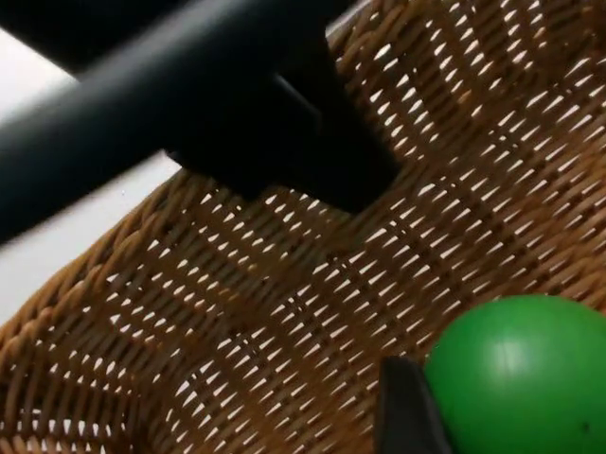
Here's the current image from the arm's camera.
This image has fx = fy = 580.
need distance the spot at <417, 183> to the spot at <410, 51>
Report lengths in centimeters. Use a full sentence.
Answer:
Between the spot at <417, 183> and the spot at <410, 51>, the distance is 5.5 centimeters.
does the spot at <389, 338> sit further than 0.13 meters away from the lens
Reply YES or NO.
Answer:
YES.
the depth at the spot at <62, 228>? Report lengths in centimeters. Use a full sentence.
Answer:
The depth of the spot at <62, 228> is 37.5 centimeters.
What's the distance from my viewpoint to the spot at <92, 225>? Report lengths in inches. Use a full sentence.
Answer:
The spot at <92, 225> is at a depth of 14.5 inches.
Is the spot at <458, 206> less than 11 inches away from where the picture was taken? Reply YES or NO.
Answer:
YES.
